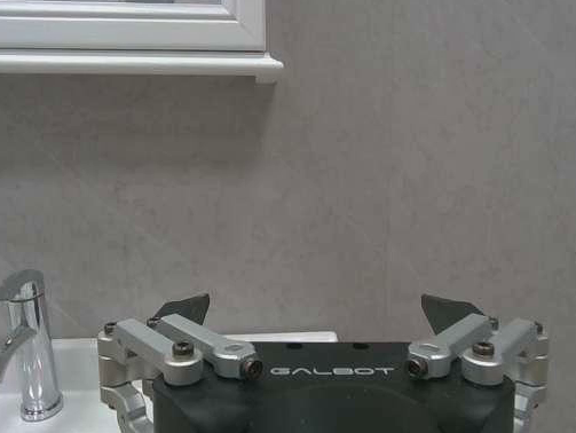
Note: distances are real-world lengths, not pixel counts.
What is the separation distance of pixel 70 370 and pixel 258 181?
377 mm

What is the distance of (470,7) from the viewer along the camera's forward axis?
61.0 centimetres

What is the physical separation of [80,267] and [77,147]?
170 mm

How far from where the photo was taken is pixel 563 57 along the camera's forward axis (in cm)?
63.5

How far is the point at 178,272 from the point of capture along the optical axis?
653mm

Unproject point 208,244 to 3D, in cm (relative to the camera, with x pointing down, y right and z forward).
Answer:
(4.0, -11.4, 64.8)

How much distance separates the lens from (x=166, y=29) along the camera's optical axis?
1.566 feet

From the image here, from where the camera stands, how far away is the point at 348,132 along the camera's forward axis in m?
0.630

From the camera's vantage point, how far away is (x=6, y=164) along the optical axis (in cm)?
60.5

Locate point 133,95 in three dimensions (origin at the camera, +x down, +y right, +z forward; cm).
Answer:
(-16.3, -20.8, 59.8)

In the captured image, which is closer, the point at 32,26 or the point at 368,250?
the point at 32,26

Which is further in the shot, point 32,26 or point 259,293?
point 259,293

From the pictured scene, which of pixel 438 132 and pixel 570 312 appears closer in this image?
pixel 438 132

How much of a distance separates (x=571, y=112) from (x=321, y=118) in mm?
379

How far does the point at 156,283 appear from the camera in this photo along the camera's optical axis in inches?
25.76

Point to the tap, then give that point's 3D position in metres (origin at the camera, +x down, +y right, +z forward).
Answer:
[24,340], at (0.151, -0.321, 0.551)

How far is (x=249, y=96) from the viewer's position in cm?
60.9

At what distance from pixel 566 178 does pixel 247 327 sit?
534mm
